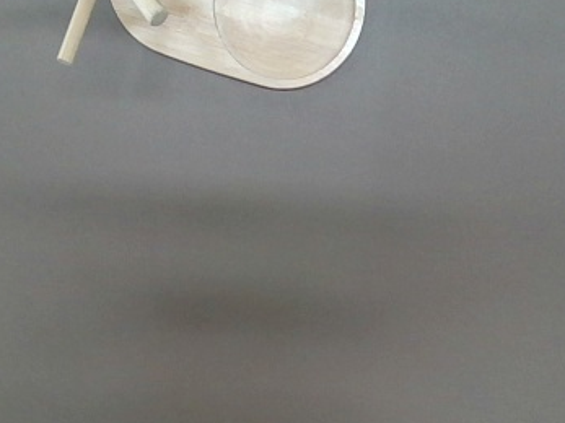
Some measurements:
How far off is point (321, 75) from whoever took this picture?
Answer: 545 millimeters
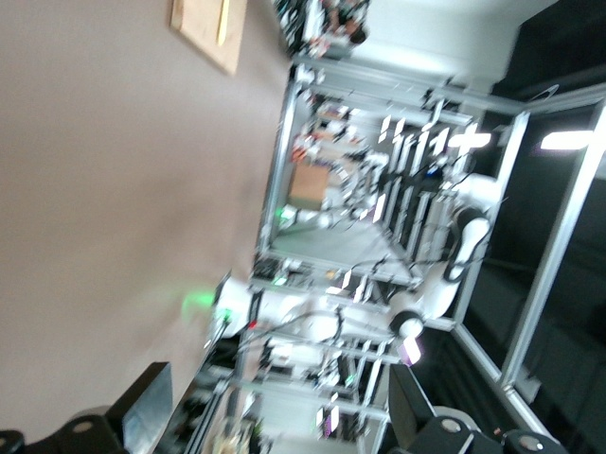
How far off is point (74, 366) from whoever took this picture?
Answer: 469 millimeters
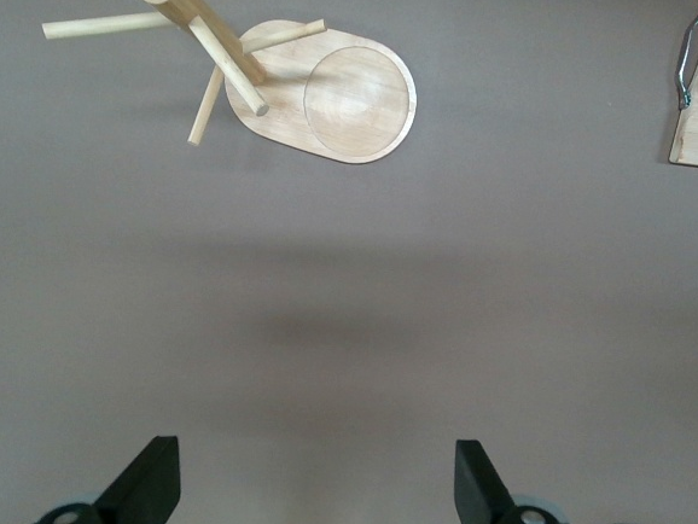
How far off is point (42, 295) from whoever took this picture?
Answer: 582 millimeters
